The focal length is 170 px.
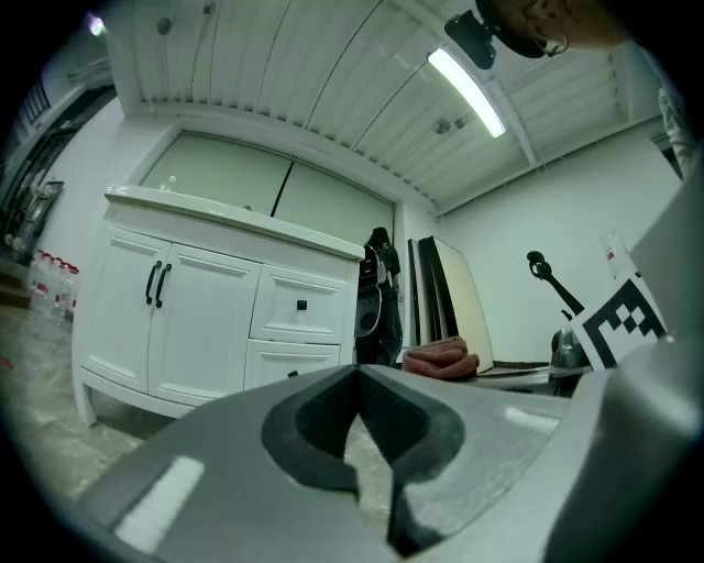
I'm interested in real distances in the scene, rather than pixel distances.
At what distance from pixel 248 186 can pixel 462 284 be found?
3001 mm

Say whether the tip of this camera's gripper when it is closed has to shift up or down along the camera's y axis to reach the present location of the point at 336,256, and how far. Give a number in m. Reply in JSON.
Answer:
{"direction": "up", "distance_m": 0.147}

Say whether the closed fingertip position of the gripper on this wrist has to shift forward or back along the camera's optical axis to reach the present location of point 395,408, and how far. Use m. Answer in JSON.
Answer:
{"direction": "back", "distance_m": 0.041}

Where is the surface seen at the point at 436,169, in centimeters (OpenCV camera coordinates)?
(129.9, -176.3, 215.4)

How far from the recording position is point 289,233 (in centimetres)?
49.8

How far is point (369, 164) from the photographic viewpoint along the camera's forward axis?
2284mm

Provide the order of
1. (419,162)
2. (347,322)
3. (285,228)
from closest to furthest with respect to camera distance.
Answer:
1. (285,228)
2. (347,322)
3. (419,162)

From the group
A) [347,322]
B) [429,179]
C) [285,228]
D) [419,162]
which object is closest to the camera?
[285,228]

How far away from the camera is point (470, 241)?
94.15 inches

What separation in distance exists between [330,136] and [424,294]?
2.561 meters

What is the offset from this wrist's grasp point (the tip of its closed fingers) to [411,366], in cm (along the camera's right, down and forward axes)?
(4.6, 2.5, 2.8)

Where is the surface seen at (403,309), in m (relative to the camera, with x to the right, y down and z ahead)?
(0.613, 0.342, 1.977)

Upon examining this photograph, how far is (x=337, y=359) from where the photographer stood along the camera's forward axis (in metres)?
0.532

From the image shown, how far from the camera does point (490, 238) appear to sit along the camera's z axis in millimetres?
2112

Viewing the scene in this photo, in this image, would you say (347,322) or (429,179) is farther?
(429,179)

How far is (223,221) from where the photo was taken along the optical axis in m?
0.413

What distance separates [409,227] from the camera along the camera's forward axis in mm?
2443

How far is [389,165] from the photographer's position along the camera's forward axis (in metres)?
2.290

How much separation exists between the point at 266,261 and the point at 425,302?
1953mm

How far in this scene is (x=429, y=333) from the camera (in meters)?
1.878

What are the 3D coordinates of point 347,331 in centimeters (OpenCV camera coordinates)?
(-2.2, 17.7, 57.2)

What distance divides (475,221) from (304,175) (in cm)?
279.9

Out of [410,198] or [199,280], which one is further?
[410,198]

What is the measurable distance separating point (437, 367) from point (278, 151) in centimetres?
282.5

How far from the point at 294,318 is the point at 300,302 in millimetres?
53

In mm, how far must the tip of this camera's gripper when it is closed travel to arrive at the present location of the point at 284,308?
434
